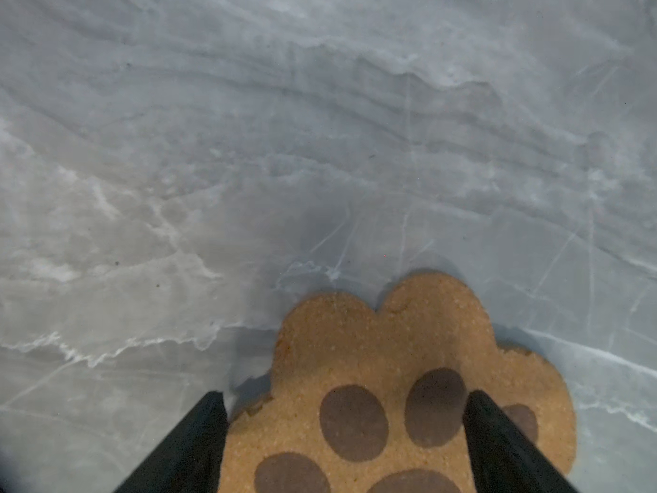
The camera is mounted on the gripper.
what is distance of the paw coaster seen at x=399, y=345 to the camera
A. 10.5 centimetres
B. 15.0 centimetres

A.

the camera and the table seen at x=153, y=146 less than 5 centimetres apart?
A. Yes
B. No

B.

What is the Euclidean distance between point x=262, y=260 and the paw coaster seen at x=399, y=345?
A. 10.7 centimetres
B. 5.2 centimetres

B.

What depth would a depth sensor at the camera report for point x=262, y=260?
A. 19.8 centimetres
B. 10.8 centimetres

B.

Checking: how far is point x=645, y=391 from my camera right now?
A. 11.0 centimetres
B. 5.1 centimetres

A.

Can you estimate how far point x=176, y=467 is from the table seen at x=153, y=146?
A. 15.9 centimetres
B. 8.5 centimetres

B.

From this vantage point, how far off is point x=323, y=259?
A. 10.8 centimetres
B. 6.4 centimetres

A.

